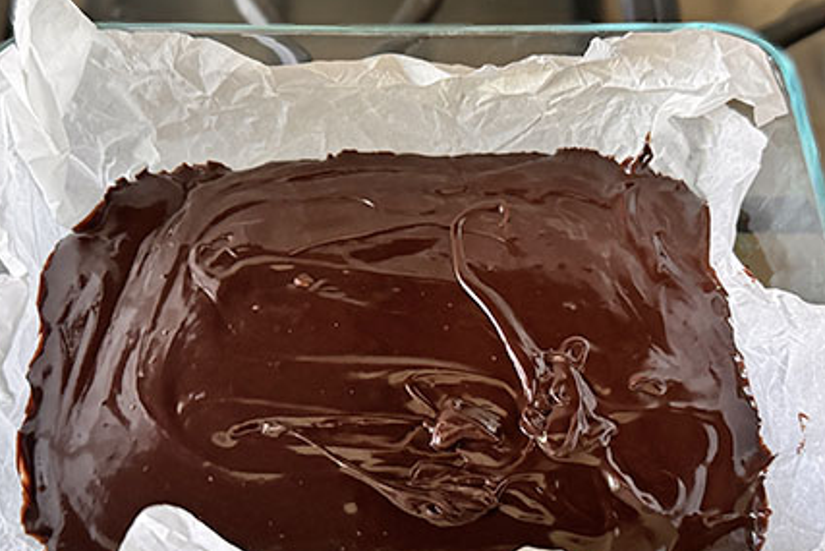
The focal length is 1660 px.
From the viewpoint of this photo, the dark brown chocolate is 44 centimetres away.
